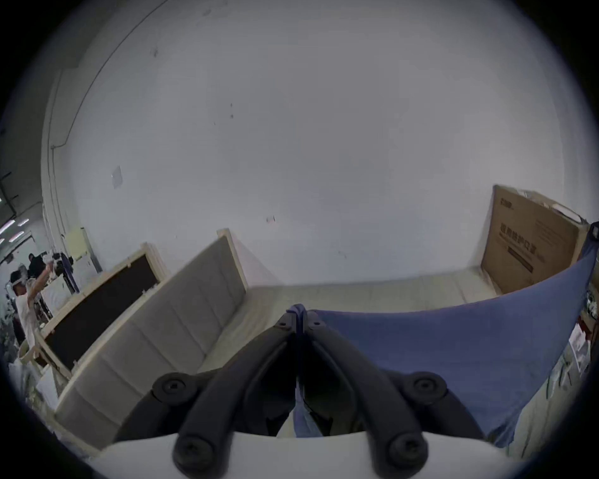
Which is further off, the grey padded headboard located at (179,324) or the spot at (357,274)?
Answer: spot at (357,274)
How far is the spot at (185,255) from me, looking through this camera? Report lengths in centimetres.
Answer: 108.6
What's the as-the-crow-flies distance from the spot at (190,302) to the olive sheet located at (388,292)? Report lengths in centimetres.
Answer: 89.0
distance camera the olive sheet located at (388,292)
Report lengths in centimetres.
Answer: 79.5
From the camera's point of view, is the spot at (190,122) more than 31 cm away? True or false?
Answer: True
